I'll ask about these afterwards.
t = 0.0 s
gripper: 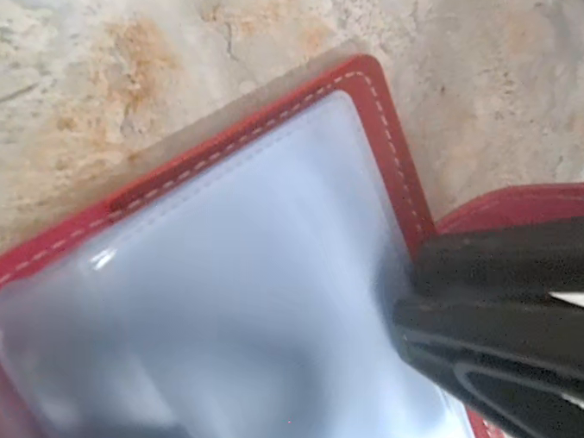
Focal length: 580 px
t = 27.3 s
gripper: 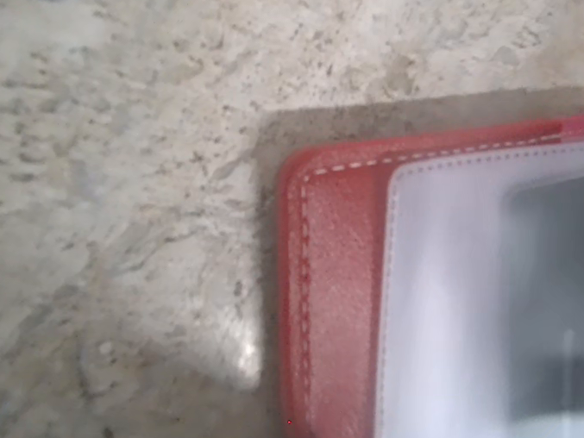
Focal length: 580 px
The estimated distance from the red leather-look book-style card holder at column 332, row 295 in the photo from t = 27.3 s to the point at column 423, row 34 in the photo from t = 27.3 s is 4.2 cm.
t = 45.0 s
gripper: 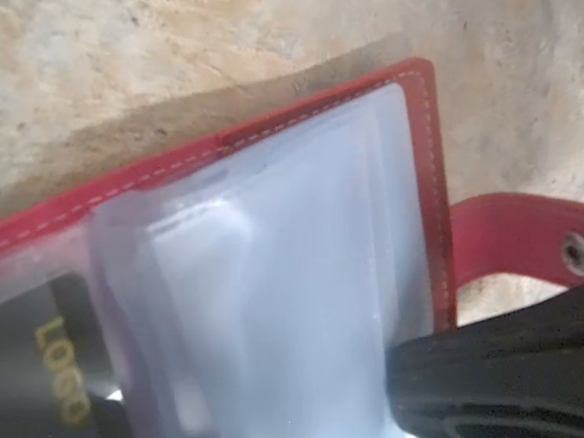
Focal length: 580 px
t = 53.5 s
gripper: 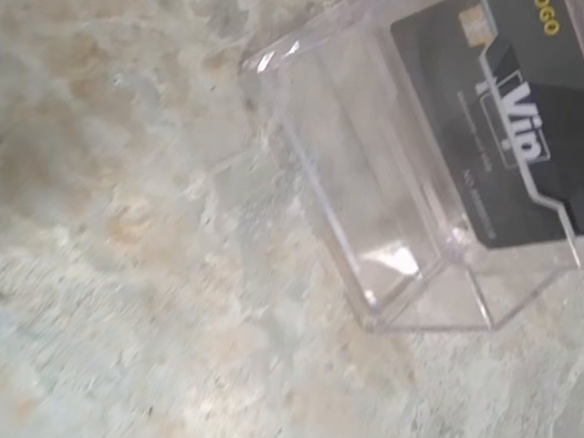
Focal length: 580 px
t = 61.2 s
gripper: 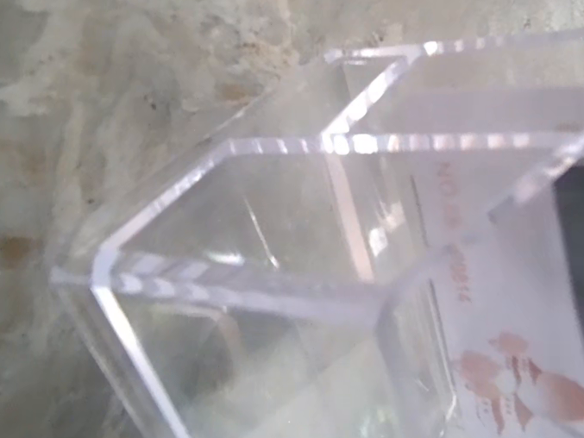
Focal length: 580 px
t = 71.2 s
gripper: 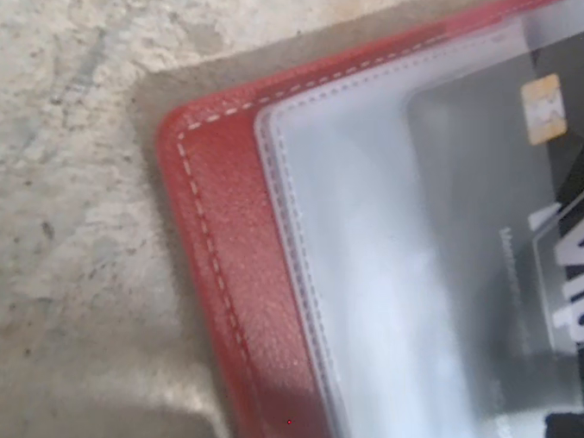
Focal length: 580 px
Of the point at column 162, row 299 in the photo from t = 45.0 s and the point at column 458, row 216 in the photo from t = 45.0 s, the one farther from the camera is the point at column 458, row 216 in the photo from t = 45.0 s.
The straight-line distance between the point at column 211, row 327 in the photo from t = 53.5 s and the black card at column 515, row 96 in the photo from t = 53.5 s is 11.9 cm.
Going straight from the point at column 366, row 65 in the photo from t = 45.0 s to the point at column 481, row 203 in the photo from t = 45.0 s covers 4.9 cm.
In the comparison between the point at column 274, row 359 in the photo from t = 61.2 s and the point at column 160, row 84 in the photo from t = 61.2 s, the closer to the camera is the point at column 160, row 84 in the photo from t = 61.2 s.
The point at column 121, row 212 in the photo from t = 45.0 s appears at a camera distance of 9.1 cm.
